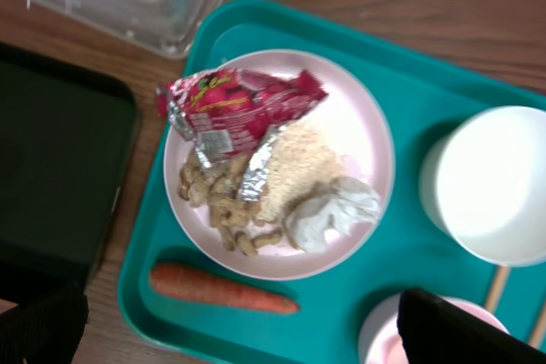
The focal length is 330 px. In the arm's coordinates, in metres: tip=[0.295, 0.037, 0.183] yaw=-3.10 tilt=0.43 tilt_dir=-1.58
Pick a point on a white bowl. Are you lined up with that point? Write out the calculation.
White bowl: pixel (492, 172)
Going straight down, the gripper lands at: (237, 218)
Error right in the picture ≈ 0.225 m
Error up in the picture ≈ 0.041 m
Picture right, in the arm's axes = (cos(yaw), sin(yaw)) = (cos(-3.10), sin(-3.10)) = (-0.999, -0.042)
Picture up, in the arm's axes = (-sin(yaw), cos(yaw)) = (0.042, -0.999)
Move = error right × picture right + error up × picture up = 0.225 × (-0.999, -0.042) + 0.041 × (0.042, -0.999) = (-0.223, -0.050) m
Goal = tip + move = (0.295, 0.037) + (-0.223, -0.050) = (0.072, -0.013) m
Length of the move = √((-0.223)² + (-0.050)²) = 0.229 m
Lined up (within 0.02 m)? 0.229 ≥ 0.02, so no
